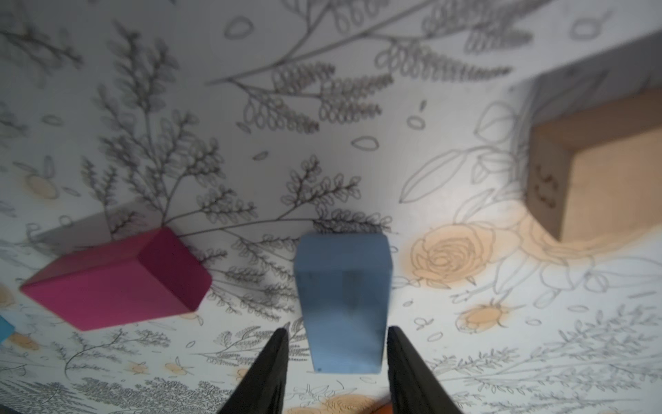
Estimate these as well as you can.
1. Is the blue block at 343,265's width under 7 centimetres?
(A) No
(B) Yes
B
2. Tell me how far into the scene the magenta wooden block at 136,279 sits, measured from the camera.
(A) 7.5 centimetres
(B) 2.9 centimetres
(C) 4.6 centimetres
(D) 1.8 centimetres
A
3. What distance separates the tan block at 594,191 from the camera?
(A) 4.9 centimetres
(B) 3.0 centimetres
A
